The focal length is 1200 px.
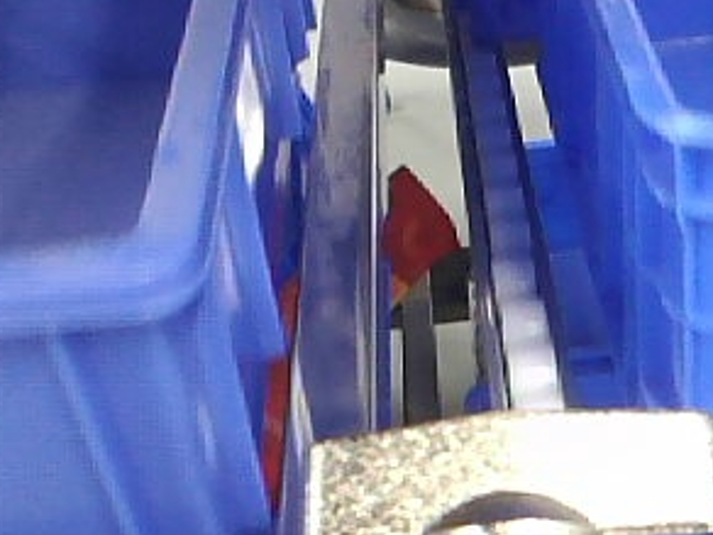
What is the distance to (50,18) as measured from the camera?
0.780 m

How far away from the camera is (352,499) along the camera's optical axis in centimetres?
19.1

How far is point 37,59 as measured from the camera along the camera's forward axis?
31.05 inches

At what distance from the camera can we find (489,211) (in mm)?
651

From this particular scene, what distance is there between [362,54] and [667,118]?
432 mm

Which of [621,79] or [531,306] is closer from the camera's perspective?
[621,79]

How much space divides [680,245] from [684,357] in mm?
43

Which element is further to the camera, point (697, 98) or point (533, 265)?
point (697, 98)

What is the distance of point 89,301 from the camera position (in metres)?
0.340

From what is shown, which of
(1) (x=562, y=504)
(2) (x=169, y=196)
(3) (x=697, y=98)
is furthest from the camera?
(3) (x=697, y=98)

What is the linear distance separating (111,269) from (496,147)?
404 millimetres

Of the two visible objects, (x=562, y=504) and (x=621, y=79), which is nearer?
(x=562, y=504)

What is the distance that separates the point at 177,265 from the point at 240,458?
10.8 centimetres

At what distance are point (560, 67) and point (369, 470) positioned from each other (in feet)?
1.581

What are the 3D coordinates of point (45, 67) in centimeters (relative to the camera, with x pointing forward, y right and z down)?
(79.2, -19.4, -12.6)

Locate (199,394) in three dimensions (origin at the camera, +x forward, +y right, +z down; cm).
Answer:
(37.4, -4.8, 3.9)

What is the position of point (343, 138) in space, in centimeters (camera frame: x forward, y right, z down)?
(68.0, -0.7, -7.2)

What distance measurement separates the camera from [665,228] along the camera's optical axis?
38.6cm

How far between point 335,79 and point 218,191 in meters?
0.380

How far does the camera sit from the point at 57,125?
0.768 metres

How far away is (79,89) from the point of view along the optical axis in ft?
2.621

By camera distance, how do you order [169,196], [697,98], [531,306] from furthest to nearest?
[697,98] > [531,306] > [169,196]

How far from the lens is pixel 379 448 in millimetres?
195
